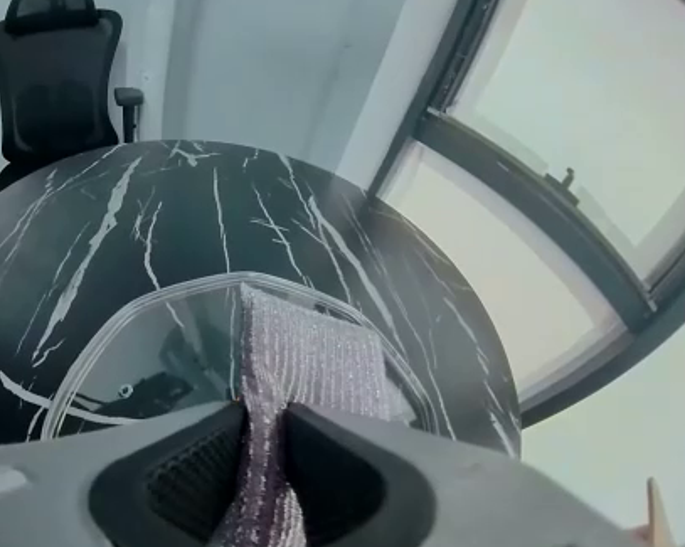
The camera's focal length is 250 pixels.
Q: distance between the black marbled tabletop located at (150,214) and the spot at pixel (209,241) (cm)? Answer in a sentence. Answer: The 3D distance between the black marbled tabletop located at (150,214) and the spot at pixel (209,241) comes to 9.1 centimetres.
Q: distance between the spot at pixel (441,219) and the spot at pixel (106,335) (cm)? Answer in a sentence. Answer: The 3D distance between the spot at pixel (441,219) and the spot at pixel (106,335) comes to 90.4 centimetres.
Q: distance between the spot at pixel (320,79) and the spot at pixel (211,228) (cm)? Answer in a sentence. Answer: The 3D distance between the spot at pixel (320,79) and the spot at pixel (211,228) comes to 47.2 centimetres.
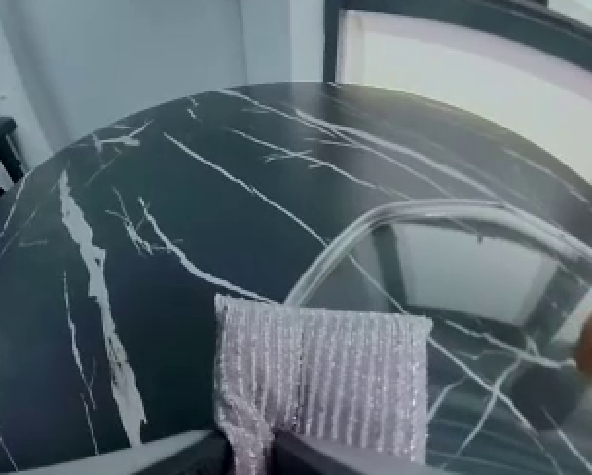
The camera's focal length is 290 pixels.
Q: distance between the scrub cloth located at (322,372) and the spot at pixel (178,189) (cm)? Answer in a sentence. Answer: The 3D distance between the scrub cloth located at (322,372) and the spot at pixel (178,189) comes to 21.6 centimetres.
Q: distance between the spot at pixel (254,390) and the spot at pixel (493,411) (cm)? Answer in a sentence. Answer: The 3D distance between the spot at pixel (254,390) and the spot at pixel (493,411) comes to 12.2 centimetres.
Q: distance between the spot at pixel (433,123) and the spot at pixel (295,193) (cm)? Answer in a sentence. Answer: The 3D distance between the spot at pixel (433,123) and the spot at pixel (295,193) comes to 27.2 centimetres.
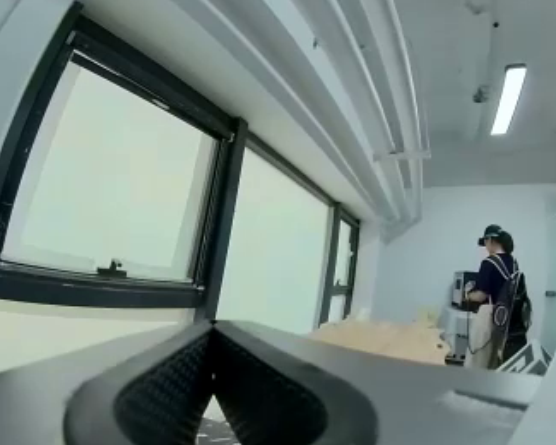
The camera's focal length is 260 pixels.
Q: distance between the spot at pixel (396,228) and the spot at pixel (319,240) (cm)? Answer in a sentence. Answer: The 3D distance between the spot at pixel (396,228) and the spot at pixel (319,240) comes to 206.1 centimetres.
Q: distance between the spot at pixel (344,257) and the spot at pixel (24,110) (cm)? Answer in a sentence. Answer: The 3D distance between the spot at pixel (344,257) and the spot at pixel (24,110) comes to 322.8 centimetres.
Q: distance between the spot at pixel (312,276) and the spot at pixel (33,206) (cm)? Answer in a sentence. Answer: The 3D distance between the spot at pixel (312,276) and the spot at pixel (33,206) comes to 218.7 centimetres.
